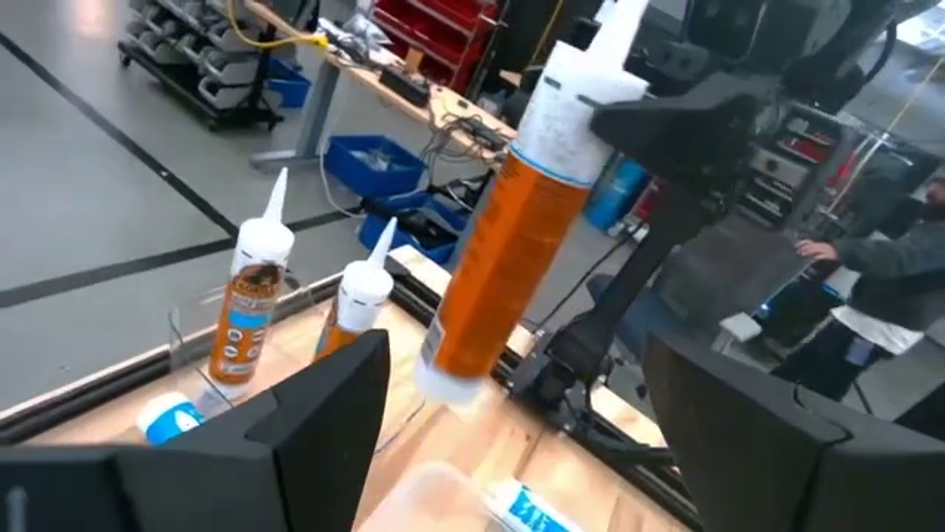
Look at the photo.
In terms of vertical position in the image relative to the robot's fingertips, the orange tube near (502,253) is further up.
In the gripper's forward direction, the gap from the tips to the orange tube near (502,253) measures 149 millimeters.
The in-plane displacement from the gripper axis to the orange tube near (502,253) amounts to 3 millimeters to the right and 24 millimeters down.
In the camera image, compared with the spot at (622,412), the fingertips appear higher.
